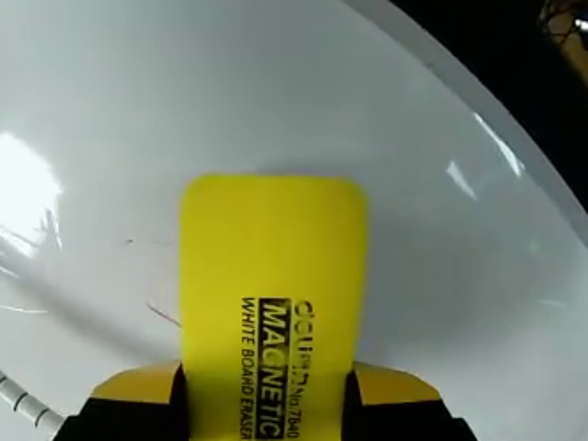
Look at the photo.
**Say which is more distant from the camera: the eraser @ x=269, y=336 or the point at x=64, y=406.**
the point at x=64, y=406

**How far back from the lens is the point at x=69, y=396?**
0.137 metres

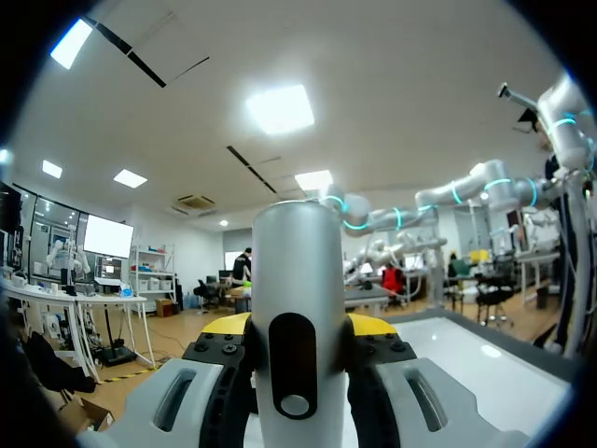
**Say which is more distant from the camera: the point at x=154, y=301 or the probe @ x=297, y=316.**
the point at x=154, y=301

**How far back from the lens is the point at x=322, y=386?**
0.067 metres

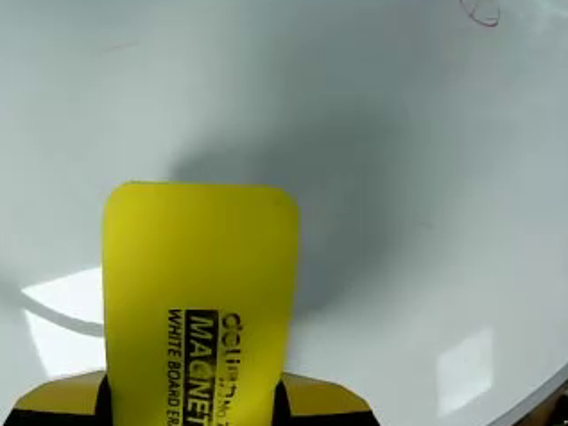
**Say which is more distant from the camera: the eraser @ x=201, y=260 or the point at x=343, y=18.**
the point at x=343, y=18

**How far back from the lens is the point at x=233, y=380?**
0.088 metres

